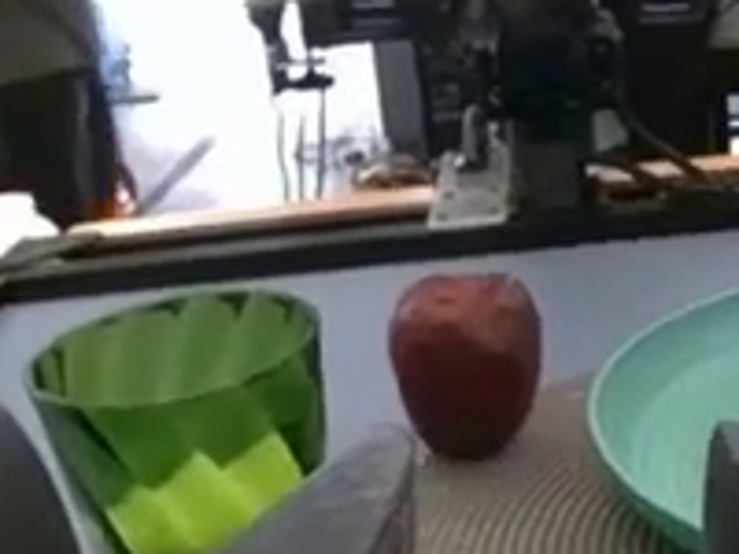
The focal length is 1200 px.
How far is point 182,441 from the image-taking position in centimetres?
33.8

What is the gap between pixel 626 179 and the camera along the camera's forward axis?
2.495 feet

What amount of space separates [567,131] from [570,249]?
0.079 meters

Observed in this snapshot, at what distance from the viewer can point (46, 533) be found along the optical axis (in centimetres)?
19.3

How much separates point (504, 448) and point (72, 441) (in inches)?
8.04

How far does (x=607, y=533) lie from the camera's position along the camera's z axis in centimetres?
41.7

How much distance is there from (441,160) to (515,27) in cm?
32.7

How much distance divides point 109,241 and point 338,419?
35.7 centimetres

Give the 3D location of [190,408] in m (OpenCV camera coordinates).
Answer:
(-0.049, 0.036, 0.335)

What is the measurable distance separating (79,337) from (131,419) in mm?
70

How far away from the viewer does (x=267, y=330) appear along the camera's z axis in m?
0.399

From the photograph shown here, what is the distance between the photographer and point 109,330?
1.327 feet

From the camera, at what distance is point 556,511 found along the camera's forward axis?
0.437m

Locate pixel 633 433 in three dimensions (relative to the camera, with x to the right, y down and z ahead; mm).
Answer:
(104, 61, 461)

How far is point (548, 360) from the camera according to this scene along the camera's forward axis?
1.880 ft

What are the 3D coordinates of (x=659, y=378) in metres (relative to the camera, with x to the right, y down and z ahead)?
(0.123, 0.043, 0.496)

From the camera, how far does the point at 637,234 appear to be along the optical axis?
0.730 meters
